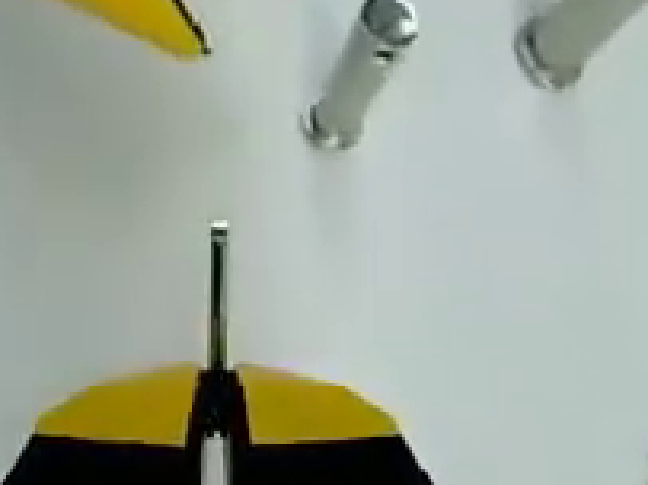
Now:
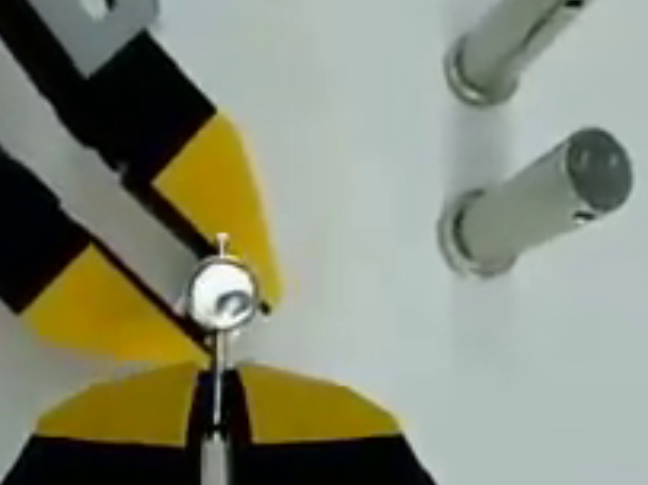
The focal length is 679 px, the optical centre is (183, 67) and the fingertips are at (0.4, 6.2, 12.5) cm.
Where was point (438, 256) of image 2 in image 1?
[517, 69]
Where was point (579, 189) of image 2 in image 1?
out of view
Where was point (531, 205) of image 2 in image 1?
[592, 8]
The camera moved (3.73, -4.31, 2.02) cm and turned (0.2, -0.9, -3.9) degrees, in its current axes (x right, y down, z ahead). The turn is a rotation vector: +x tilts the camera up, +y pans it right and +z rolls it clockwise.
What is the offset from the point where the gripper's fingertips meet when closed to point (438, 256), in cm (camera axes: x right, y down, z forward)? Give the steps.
Match in image 1: (517, 69)
Lens distortion: too large to triangulate
Estimated depth ≈ 17.9 cm
Right of the camera ≈ 7.3 cm
Down from the camera ≈ 5.4 cm
From the fingertips = (right, down, depth) − fingertips = (7.3, 5.4, 17.9) − (0.4, 6.2, 12.5) = (6.9, -0.8, 5.4) cm
Would closing now pinch that exact spot? no
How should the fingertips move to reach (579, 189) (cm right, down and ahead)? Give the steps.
Match in image 1: out of view, so can't triangulate
Estimated depth ≈ 12.2 cm
Right of the camera ≈ 8.2 cm
Down from the camera ≈ 2.5 cm
From the fingertips = (right, down, depth) − fingertips = (8.2, 2.5, 12.2) − (0.4, 6.2, 12.5) = (7.8, -3.7, -0.3) cm
Would closing now pinch that exact spot? no
